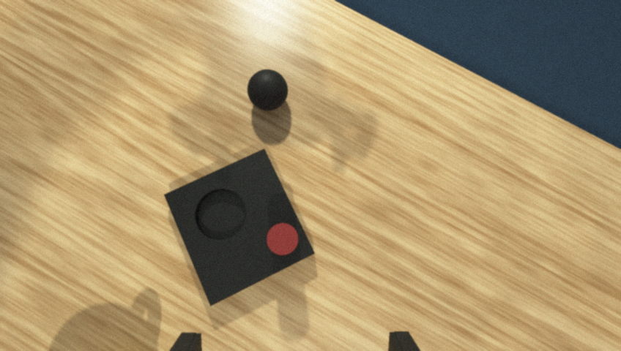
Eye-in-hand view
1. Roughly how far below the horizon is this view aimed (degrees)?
79 degrees
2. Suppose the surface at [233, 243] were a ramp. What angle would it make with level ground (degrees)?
0 degrees
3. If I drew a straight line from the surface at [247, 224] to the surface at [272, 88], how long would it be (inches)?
4 inches
